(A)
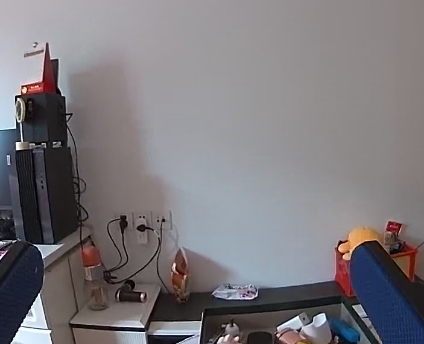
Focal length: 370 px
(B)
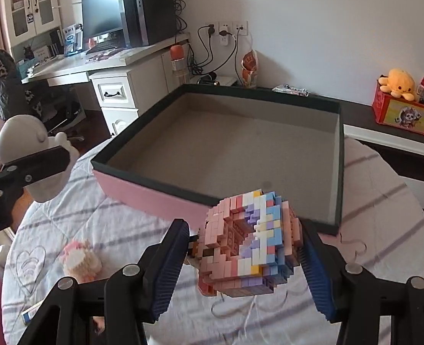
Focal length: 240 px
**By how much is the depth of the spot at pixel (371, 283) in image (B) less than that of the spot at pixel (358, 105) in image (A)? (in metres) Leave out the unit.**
1.53

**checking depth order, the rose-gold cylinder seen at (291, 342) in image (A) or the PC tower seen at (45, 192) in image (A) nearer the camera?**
rose-gold cylinder

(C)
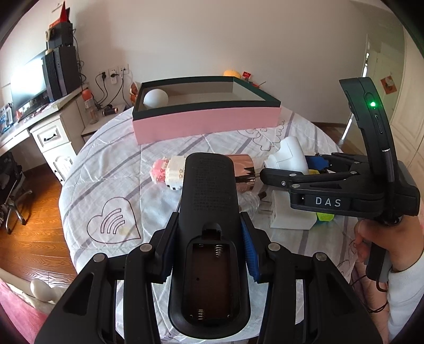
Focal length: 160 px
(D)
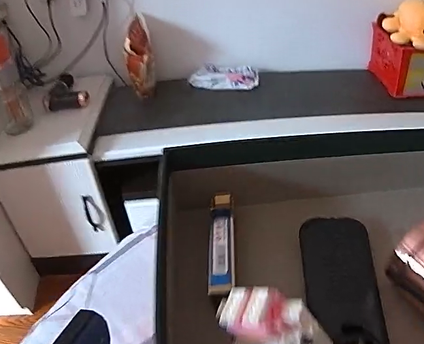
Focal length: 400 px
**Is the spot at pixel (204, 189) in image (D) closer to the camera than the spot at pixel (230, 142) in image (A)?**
Yes.

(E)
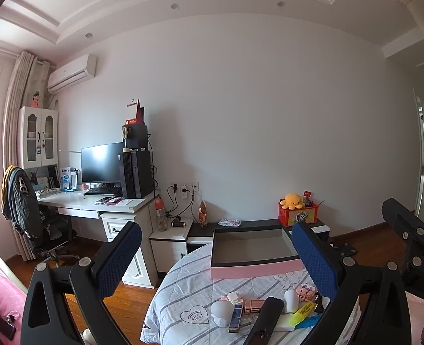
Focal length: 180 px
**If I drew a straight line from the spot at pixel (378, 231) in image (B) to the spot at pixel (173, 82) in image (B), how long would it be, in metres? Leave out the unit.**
1.22

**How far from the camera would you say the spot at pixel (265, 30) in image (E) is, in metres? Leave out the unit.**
1.42

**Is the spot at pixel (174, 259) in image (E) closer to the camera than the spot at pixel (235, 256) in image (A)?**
Yes.

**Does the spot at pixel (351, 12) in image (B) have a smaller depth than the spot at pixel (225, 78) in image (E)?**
Yes.

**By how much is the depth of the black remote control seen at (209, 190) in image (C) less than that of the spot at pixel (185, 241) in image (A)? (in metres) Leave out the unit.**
1.52

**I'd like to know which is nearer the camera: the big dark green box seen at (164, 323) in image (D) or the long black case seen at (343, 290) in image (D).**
big dark green box

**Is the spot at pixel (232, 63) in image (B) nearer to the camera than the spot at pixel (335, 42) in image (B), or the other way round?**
spot at pixel (335, 42) in image (B)

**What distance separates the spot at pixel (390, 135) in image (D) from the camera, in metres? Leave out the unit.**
0.26

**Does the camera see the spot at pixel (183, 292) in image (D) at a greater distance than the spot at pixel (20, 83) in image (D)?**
No.

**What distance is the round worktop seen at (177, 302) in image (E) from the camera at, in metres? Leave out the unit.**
0.36

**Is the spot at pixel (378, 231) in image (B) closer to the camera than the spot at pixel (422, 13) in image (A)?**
Yes.

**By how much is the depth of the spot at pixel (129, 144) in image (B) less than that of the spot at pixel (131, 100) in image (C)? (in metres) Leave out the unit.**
0.77

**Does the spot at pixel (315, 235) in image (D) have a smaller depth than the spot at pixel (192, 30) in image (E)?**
Yes.

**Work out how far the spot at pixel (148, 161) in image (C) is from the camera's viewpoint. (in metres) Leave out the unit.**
0.22

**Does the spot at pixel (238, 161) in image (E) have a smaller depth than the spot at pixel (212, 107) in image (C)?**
No.

